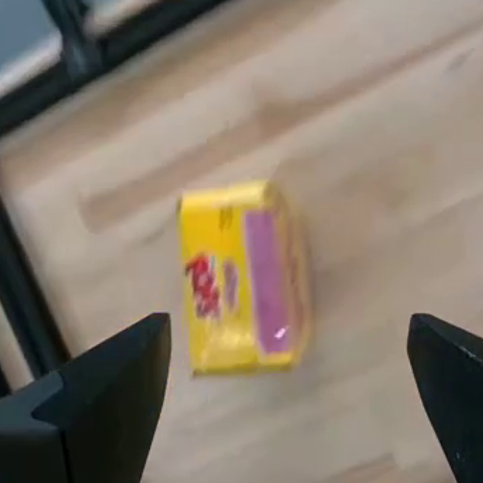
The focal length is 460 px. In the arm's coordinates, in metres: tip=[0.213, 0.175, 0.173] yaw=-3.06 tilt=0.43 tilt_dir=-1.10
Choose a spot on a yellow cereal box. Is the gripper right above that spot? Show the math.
Yellow cereal box: pixel (240, 278)
Going straight down, the gripper lands at: (321, 300)
Gap right in the picture: about -0.026 m
Gap up in the picture: about 0.014 m
Picture right, in the arm's axes = (cos(yaw), sin(yaw)) = (cos(-3.06), sin(-3.06)) = (-0.997, -0.082)
Picture up, in the arm's axes = (-sin(yaw), cos(yaw)) = (0.082, -0.997)
Move = gap right * picture right + gap up * picture up = -0.026 * (-0.997, -0.082) + 0.014 * (0.082, -0.997) = (0.027, -0.012) m
Target = tip + move = (0.213, 0.175) + (0.027, -0.012) = (0.240, 0.163) m
Length of the move = sqrt(0.027^2 + (-0.012)^2) = 0.030 m
Lined up (within 0.02 m)? 0.030 >= 0.02, so no
